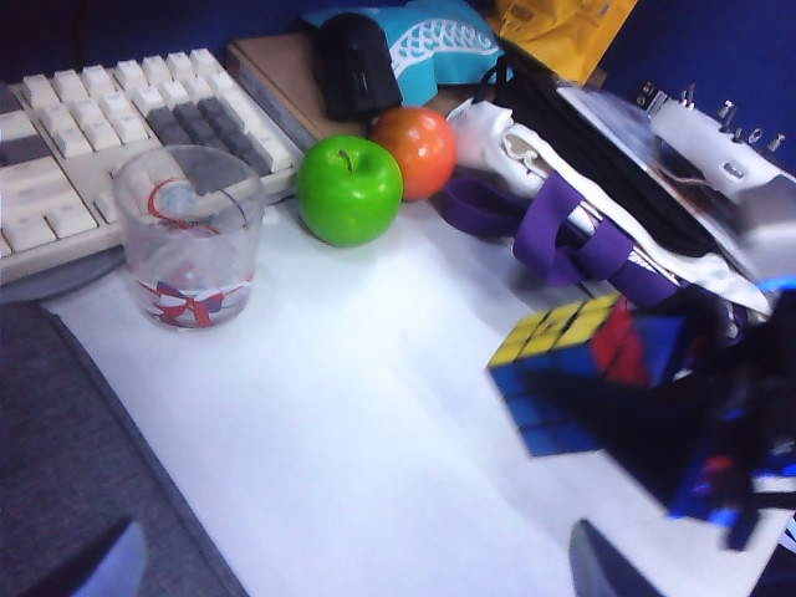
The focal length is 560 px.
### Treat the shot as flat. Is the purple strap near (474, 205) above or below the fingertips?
above

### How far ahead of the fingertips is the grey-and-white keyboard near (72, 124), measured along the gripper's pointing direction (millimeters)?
310

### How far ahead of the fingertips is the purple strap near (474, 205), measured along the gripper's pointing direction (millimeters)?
389

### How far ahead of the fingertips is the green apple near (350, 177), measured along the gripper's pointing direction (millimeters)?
321

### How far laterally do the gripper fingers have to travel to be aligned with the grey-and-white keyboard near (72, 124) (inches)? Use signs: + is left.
8.3

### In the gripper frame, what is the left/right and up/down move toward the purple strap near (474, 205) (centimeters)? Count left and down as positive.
(-6.1, 8.1)

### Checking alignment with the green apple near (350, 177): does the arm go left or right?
left

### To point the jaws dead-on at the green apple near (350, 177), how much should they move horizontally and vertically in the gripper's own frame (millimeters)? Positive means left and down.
(35, 37)

